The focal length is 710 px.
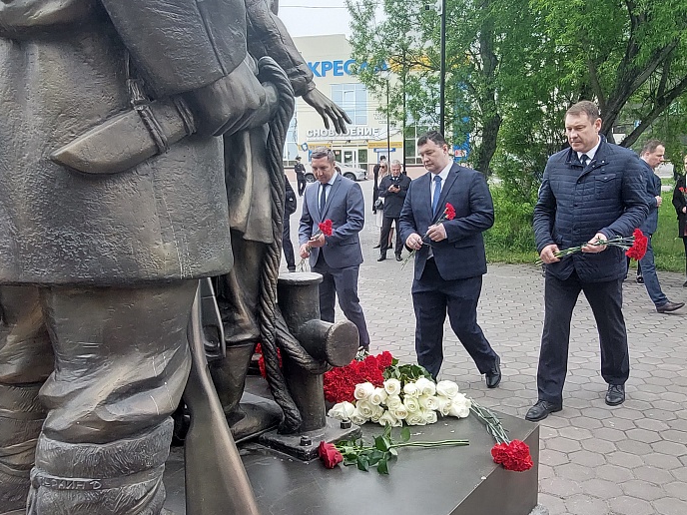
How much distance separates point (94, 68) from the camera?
1.38 metres

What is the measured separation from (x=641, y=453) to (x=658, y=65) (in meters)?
8.48

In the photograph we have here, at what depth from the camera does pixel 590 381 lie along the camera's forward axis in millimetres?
5333

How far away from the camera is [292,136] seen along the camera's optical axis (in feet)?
113

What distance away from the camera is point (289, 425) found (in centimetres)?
266

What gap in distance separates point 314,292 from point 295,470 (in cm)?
69

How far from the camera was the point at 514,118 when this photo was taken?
12973 millimetres

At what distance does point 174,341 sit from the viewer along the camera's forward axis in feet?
5.01

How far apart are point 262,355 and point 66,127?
164 cm

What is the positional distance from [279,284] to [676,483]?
2334 mm

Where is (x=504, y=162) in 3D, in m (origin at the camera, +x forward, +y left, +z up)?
(13.39, -3.06, 1.81)

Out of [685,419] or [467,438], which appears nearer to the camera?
[467,438]

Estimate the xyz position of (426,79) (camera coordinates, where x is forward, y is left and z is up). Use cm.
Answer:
(1541, -182, 386)

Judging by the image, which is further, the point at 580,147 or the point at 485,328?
the point at 485,328

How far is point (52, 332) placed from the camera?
1459 mm

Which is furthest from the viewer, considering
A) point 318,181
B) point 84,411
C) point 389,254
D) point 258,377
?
point 389,254

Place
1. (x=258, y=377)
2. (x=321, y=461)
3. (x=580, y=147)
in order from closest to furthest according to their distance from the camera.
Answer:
1. (x=321, y=461)
2. (x=258, y=377)
3. (x=580, y=147)

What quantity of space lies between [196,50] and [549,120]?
1243 centimetres

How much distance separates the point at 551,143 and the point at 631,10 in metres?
3.15

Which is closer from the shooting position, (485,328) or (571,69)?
(485,328)

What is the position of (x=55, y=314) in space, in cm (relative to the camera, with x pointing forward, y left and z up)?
(144, 58, -12)

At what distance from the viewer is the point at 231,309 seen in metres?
2.50

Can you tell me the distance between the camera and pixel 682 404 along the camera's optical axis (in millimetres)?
4752
